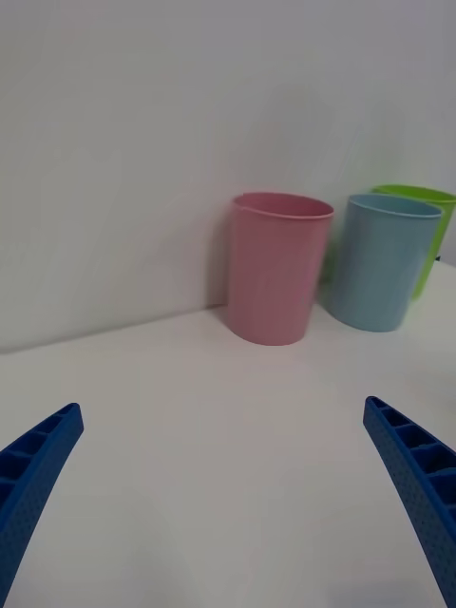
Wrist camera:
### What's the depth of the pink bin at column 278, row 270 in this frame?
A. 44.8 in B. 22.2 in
B.

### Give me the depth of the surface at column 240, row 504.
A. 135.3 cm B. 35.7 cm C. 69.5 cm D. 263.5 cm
B.

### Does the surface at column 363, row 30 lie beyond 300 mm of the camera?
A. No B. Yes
B.

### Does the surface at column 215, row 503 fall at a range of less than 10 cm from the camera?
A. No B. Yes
A.

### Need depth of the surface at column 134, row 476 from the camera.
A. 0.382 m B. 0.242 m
A.

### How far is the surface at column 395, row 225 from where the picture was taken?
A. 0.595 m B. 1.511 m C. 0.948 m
A.

